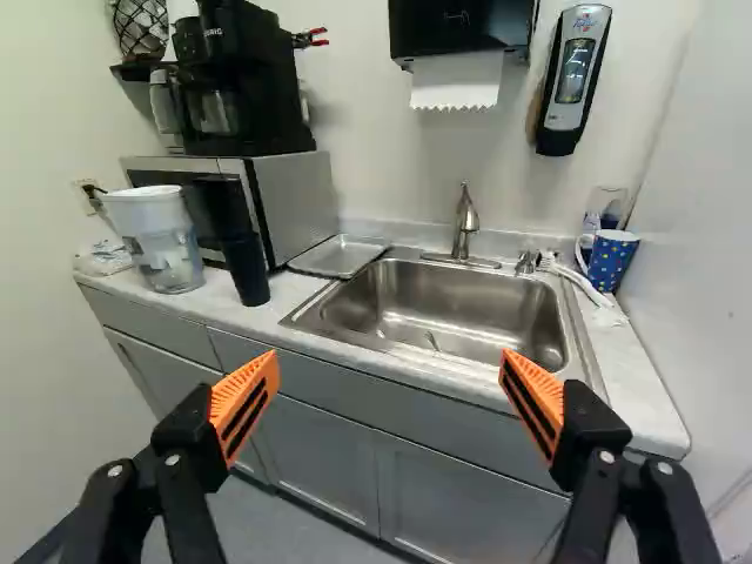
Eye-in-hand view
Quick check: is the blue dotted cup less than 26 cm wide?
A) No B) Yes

B)

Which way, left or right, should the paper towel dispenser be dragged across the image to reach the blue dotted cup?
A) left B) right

B)

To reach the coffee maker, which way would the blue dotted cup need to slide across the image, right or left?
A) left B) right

A)

